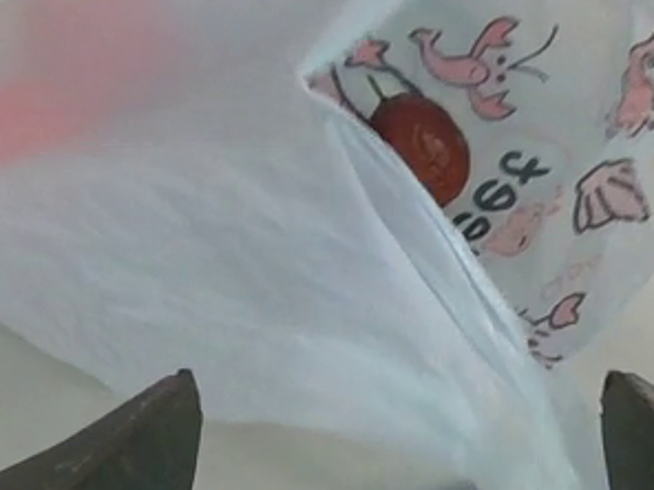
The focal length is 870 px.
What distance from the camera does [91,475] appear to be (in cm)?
10.2

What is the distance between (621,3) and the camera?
18.96 inches

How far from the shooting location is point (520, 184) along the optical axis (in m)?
0.484

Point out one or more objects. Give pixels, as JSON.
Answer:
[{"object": "bag", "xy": [180, 197]}]

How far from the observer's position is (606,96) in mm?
516

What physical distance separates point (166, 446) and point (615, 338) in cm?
38.6

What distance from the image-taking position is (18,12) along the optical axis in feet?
1.530

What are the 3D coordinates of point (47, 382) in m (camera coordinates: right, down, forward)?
(-0.135, 0.067, 0.426)

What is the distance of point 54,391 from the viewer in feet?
1.395

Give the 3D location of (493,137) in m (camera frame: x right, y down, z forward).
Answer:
(0.096, -0.063, 0.496)

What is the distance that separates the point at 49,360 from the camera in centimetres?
43.0

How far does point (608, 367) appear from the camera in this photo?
0.463 meters

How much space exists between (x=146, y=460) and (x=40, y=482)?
2.5cm
